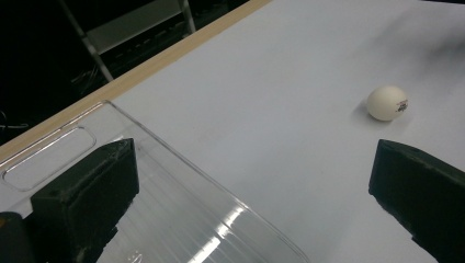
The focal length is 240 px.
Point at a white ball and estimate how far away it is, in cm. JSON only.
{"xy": [388, 101], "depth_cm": 25.8}
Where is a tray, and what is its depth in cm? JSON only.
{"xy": [188, 224], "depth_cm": 23.7}
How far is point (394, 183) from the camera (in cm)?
7.6
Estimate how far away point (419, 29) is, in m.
0.405
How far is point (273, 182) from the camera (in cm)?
25.6
